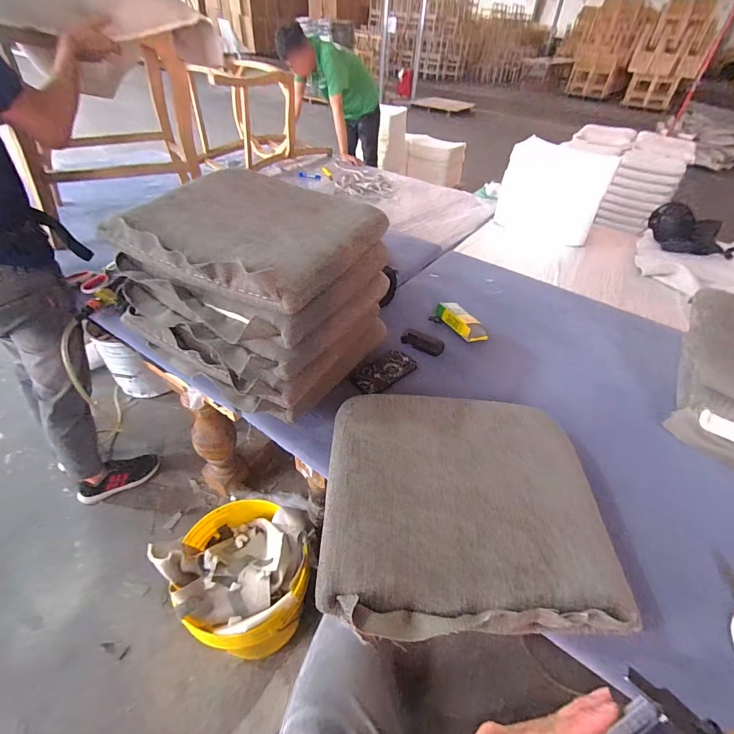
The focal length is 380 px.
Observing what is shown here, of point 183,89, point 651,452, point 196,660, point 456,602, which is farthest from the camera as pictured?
point 183,89

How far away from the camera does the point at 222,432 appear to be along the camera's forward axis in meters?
1.220

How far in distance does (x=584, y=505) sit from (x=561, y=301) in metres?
0.701

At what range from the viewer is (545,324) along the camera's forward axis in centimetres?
105.9

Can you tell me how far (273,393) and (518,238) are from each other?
1618 millimetres

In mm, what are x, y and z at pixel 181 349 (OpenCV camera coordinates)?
(-371, -35, 750)

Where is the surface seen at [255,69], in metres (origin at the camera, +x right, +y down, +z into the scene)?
(-0.631, -1.683, 2.125)

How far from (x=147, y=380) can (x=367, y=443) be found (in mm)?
1420

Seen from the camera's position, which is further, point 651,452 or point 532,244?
point 532,244

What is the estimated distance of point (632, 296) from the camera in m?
1.506

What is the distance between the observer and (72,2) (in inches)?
36.74

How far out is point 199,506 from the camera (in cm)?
134.9

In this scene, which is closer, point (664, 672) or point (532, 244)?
point (664, 672)

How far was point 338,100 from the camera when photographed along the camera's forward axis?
7.958ft

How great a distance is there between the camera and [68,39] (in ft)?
2.881

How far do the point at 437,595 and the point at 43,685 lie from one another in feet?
3.851

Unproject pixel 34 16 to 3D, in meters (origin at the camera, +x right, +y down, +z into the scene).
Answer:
(-0.790, -0.832, 0.894)

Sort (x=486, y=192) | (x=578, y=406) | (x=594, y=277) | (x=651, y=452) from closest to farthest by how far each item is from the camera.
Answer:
(x=651, y=452) < (x=578, y=406) < (x=594, y=277) < (x=486, y=192)

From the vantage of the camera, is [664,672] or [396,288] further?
[396,288]

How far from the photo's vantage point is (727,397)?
711 millimetres

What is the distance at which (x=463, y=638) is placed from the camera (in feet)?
3.562

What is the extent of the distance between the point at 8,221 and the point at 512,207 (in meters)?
1.912

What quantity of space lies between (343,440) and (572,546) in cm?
38.0
